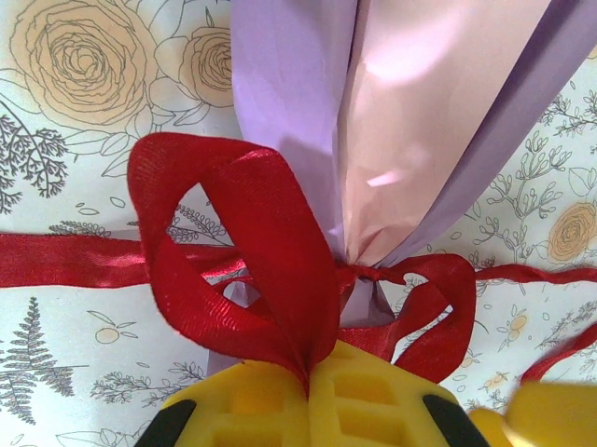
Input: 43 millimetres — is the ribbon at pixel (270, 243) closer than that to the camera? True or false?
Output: False.
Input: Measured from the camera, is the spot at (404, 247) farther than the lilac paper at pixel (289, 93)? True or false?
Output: True.
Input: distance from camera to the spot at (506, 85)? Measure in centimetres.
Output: Roughly 8.8 centimetres.
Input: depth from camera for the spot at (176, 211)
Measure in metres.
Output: That's 0.139 metres.
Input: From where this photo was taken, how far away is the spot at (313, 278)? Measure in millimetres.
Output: Around 74 millimetres.
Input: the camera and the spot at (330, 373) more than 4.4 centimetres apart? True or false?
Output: True.
